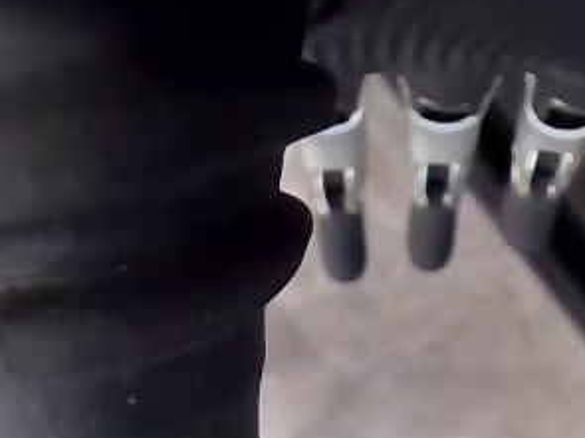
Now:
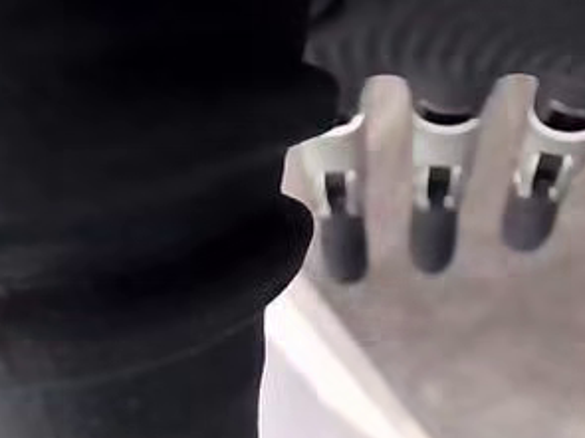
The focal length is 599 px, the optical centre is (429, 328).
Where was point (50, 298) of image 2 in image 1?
on the gripper
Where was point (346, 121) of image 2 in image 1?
on the gripper
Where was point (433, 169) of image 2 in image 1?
on the gripper
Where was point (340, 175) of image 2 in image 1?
on the gripper
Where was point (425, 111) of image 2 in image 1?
on the gripper
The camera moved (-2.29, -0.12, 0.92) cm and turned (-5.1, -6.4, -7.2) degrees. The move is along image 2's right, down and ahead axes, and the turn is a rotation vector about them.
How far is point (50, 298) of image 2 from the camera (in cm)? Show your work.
Match in image 1: it moves with the camera, so can't triangulate
Estimated depth ≈ 5.2 cm
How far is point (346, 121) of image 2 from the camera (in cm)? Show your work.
Match in image 1: it moves with the camera, so can't triangulate
Estimated depth ≈ 13.4 cm
